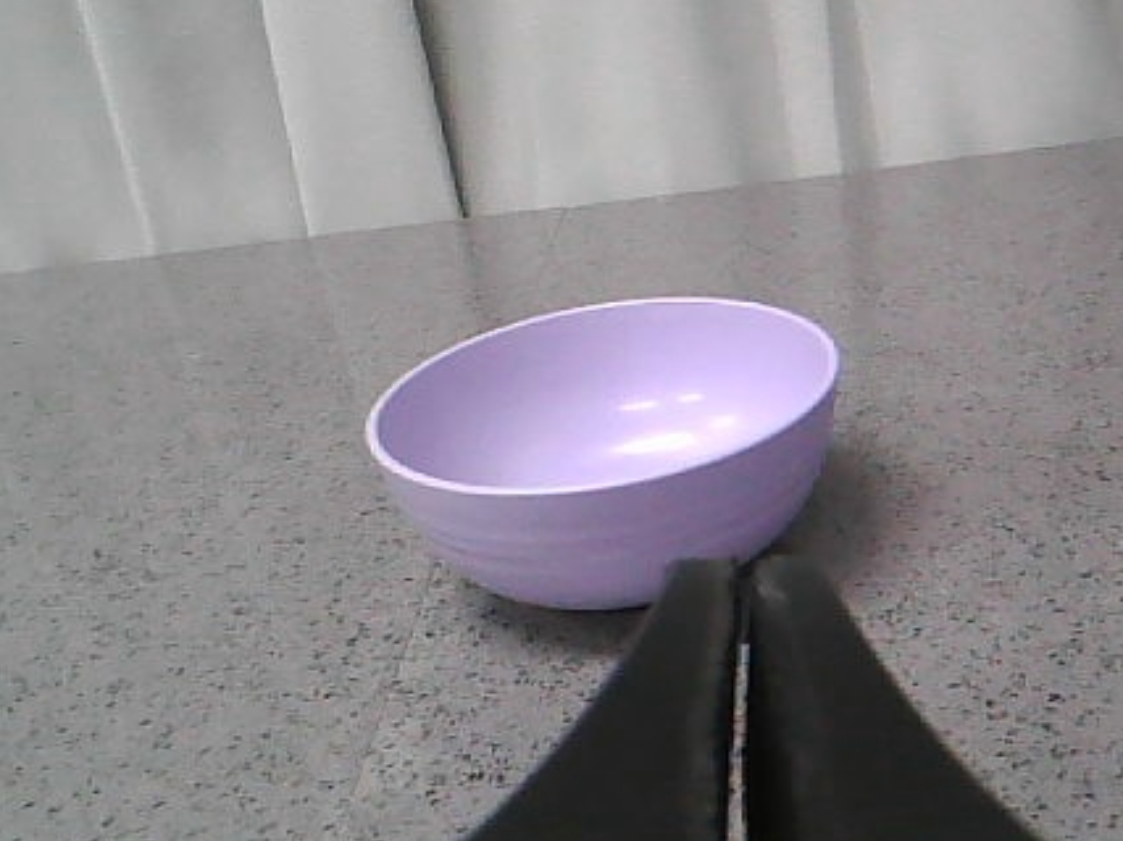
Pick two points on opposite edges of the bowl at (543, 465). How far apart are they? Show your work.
True size ≈ 11.5 cm
Edges: (389, 488), (829, 425)
Size in pixels = √((829 - 389)² + (488 - 425)²) = 444 px
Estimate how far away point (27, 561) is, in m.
0.44
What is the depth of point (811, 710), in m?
0.09
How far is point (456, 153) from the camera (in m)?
0.81
